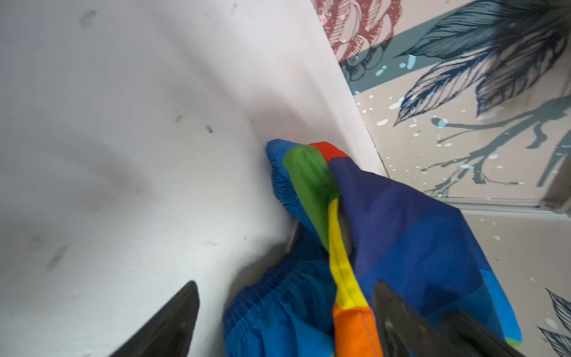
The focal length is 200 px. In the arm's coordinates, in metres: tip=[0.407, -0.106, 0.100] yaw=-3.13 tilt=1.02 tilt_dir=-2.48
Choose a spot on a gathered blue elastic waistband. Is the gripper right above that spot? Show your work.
Gathered blue elastic waistband: pixel (278, 297)
Where the gripper would land: (188, 254)
Error right in the picture ≈ 0.059 m
Error up in the picture ≈ -0.039 m
Picture right, in the arm's axes = (cos(yaw), sin(yaw)) = (cos(-3.13), sin(-3.13)) = (-1.000, -0.012)
Picture up, in the arm's axes = (-sin(yaw), cos(yaw)) = (0.012, -1.000)
Move = error right × picture right + error up × picture up = 0.059 × (-1.000, -0.012) + (-0.039) × (0.012, -1.000) = (-0.059, 0.038) m
Target = tip + move = (0.407, -0.106) + (-0.059, 0.038) = (0.348, -0.068) m
Length of the move = √((-0.059)² + 0.038²) = 0.070 m
Lined up (within 0.02 m)? 0.070 ≥ 0.02, so no
